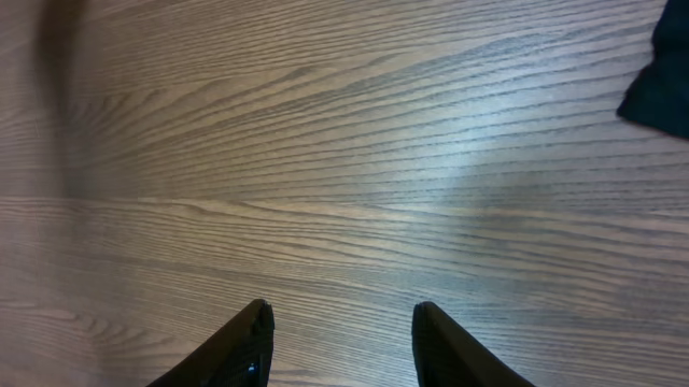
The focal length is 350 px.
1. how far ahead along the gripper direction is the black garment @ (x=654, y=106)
Something like 0.140 m.
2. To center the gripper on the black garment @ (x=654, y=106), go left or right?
Right, judging by the image.
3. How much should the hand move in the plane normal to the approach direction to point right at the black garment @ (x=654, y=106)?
Move the gripper 0.187 m right and 0.031 m up.
